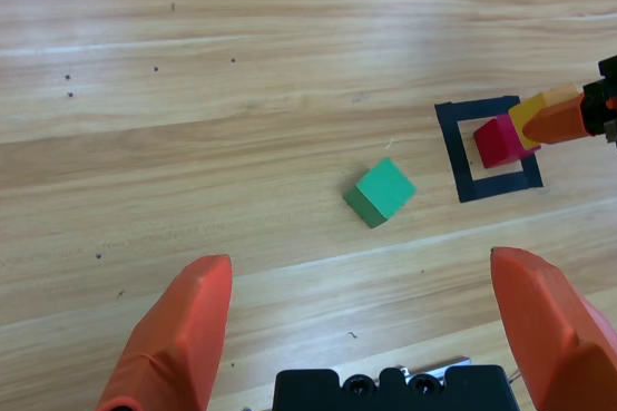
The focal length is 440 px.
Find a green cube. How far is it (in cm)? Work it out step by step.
Pixel: (384, 189)
Edges: (359, 214), (401, 174)
Span in the image = √((401 − 359)² + (214 − 174)²) = 58 px
True span ≈ 5.0 cm
Depth = focal length × true span / span in the image = 440 × 5.0 / 58 = 37.9 cm
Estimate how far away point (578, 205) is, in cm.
46.5
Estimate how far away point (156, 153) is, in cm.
36.7
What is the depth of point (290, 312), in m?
0.37
